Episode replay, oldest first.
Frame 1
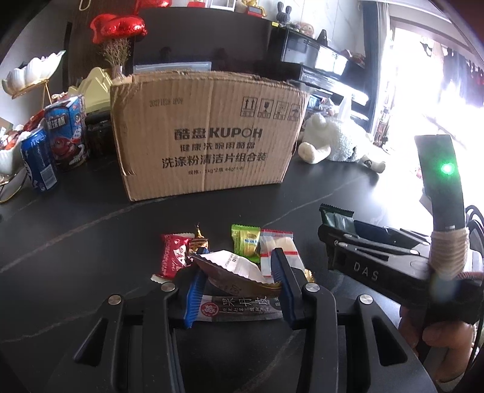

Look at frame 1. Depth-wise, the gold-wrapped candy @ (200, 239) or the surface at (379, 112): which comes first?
the gold-wrapped candy @ (200, 239)
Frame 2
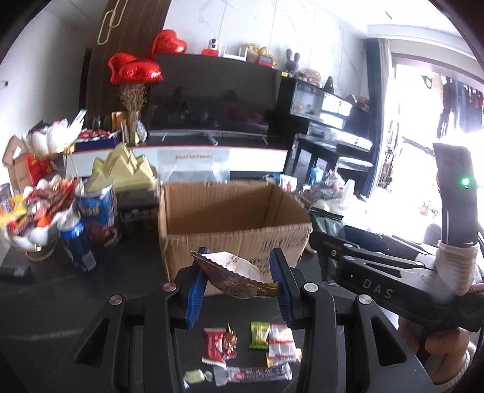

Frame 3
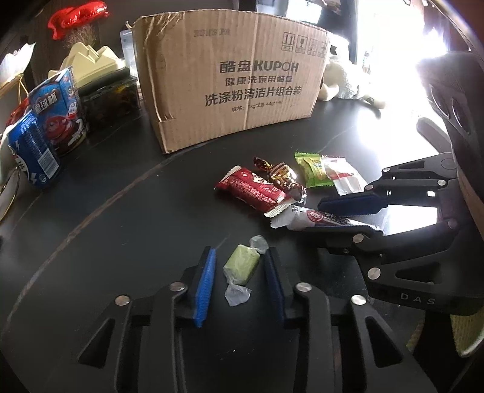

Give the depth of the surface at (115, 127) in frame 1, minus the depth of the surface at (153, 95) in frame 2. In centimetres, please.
-107.9 cm
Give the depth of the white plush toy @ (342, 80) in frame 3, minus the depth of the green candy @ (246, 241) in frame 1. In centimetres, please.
13.3 cm
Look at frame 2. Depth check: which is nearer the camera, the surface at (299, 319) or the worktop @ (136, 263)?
the surface at (299, 319)
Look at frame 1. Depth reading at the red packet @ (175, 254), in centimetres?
approx. 15.7 cm
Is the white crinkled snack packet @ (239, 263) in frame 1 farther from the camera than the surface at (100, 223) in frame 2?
nope
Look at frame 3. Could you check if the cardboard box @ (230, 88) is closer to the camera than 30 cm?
yep
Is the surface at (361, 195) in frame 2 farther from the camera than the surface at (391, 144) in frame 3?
yep
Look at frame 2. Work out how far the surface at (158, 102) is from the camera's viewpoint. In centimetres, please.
approx. 127.9 cm
